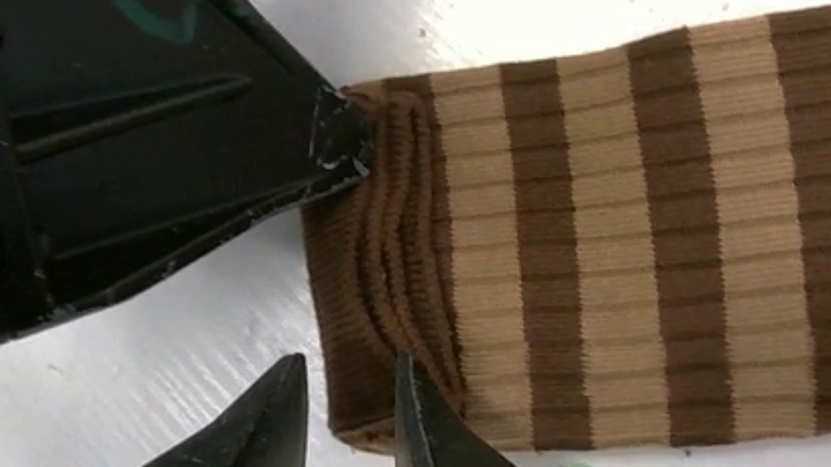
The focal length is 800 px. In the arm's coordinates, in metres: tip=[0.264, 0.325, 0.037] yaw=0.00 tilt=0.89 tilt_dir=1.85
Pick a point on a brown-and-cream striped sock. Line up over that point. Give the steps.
Brown-and-cream striped sock: pixel (734, 231)
Spot straight below the gripper: (378, 367)
Gap right in the image ≈ 0.067 m
Gap up in the image ≈ 0.028 m
Image right, in the arm's axes = (cos(yaw), sin(yaw)) = (cos(0.00), sin(0.00)) = (1.000, 0.000)
Image up, in the arm's axes = (-sin(yaw), cos(yaw)) = (0.000, 1.000)
Move = gap right × image right + gap up × image up = 0.067 × (1.000, 0.000) + 0.028 × (0.000, 1.000) = (0.067, 0.028) m
Target = tip + move = (0.264, 0.325) + (0.067, 0.028) = (0.331, 0.353) m
Distance to move = √(0.067² + 0.028²) = 0.073 m
Lined up to begin with (within 0.02 m)? 0.073 ≥ 0.02, so no
